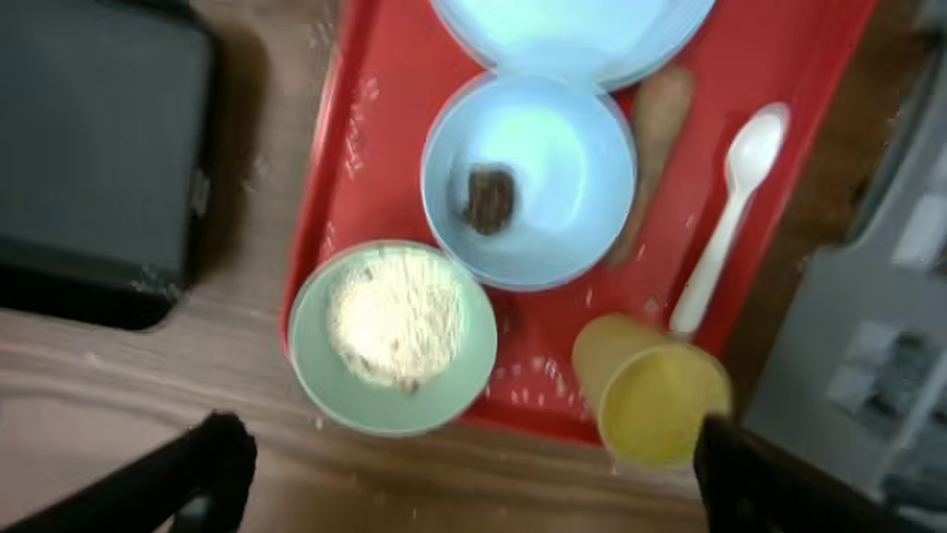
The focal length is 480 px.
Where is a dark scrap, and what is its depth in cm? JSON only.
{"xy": [491, 199], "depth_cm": 29.1}
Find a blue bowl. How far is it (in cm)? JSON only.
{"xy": [570, 148], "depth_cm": 29.3}
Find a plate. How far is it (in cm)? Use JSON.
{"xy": [570, 30], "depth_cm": 28.7}
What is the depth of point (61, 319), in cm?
29.4
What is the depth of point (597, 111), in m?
0.261
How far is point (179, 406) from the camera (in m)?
0.330
